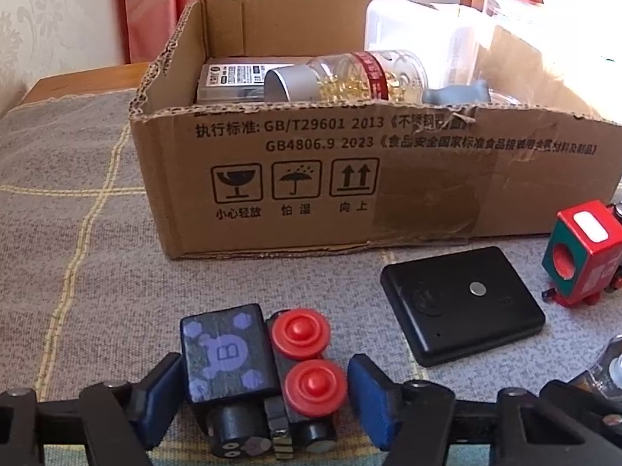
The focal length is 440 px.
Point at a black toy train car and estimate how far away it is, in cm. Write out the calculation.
Location: (261, 385)
Opposite edges: (187, 390), (344, 373)
Apparent size = sqrt((344 - 187)^2 + (390 - 373)^2) = 158 px
Real size: about 4.7 cm
Distance = focal length * real size / apparent size = 440 * 4.7 / 158 = 13.1 cm
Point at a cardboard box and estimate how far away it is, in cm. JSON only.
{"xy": [235, 177], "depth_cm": 17.5}
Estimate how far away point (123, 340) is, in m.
0.176
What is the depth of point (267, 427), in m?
0.128
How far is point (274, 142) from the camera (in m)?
0.164
